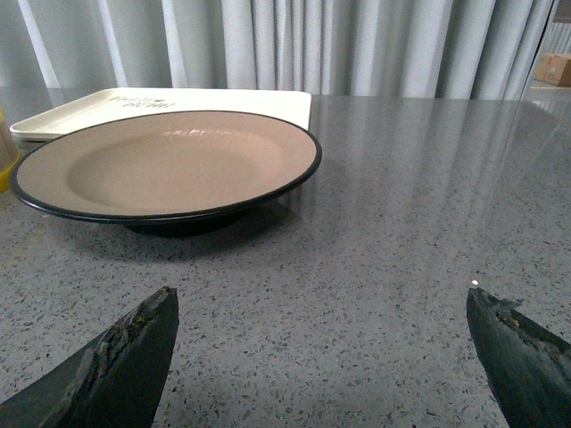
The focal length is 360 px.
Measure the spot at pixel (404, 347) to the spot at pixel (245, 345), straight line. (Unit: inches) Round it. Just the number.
3
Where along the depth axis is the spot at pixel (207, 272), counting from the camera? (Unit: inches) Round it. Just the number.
9
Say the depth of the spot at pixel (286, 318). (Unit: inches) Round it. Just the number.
8
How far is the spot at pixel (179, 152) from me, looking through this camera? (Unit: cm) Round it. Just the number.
35
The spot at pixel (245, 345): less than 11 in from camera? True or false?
True.
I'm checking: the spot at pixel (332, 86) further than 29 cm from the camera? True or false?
True.
